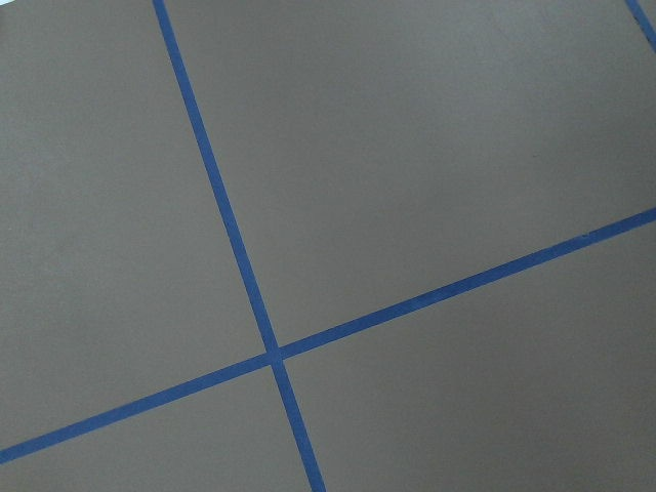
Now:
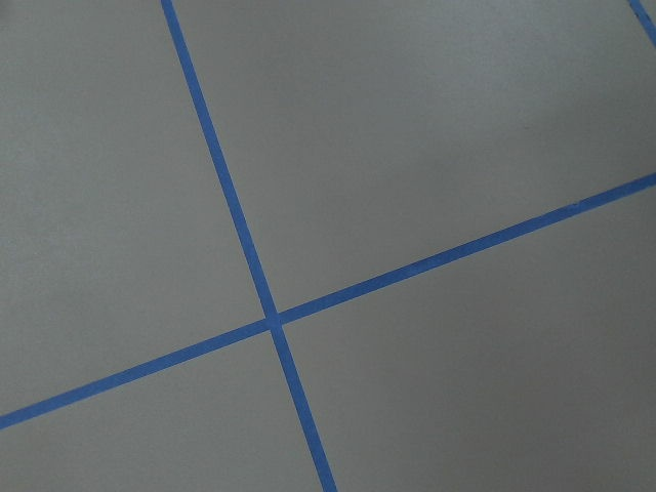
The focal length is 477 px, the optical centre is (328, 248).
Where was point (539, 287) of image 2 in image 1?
[548, 322]
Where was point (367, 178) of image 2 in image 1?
[371, 207]
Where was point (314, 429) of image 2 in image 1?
[316, 469]
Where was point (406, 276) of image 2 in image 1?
[411, 309]
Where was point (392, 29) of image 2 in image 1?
[396, 52]
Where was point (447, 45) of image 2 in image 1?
[453, 69]
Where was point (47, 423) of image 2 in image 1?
[42, 461]
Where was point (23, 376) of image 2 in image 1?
[17, 411]
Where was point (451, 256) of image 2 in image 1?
[457, 289]
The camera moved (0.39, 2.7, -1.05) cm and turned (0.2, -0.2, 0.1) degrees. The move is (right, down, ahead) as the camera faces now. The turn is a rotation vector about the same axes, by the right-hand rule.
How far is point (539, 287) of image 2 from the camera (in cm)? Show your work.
Match in image 1: (548, 322)
Lens distortion: small
Corrected for the turn = (548, 322) rotated by (-0.2, 0.2, -0.1) degrees = (550, 323)
Disparity in y = 323 - 287 = 36 px
Pixels from centre = 323 - 248 = 75 px
Depth = (focal length × move down - pixels from centre × move ahead) / disparity = (477 × 2.7 - 75 × (-1.05)) / 36 = (1287.9 - (-78.75)) / 36 = 1366.65 / 36 = 38.0 cm
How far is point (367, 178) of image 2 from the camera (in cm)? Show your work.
Match in image 1: (371, 207)
Lens distortion: small
Corrected for the turn = (371, 207) rotated by (-0.2, 0.2, -0.1) degrees = (373, 209)
Disparity in y = 209 - 178 = 31 px
Pixels from centre = 209 - 248 = -39 px
Depth = (focal length × move down - pixels from centre × move ahead) / disparity = (477 × 2.7 - (-39) × (-1.05)) / 31 = (1287.9 - 40.95) / 31 = 1246.95 / 31 = 40.2 cm
